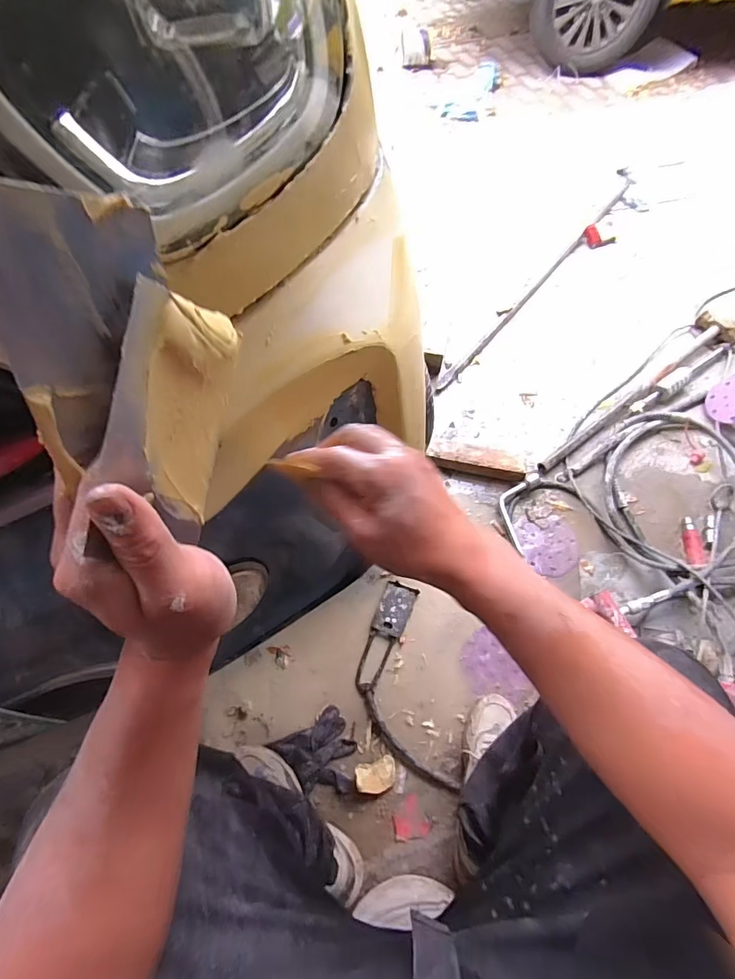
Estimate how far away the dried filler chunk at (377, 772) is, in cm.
76.5
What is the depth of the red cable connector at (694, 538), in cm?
94.7
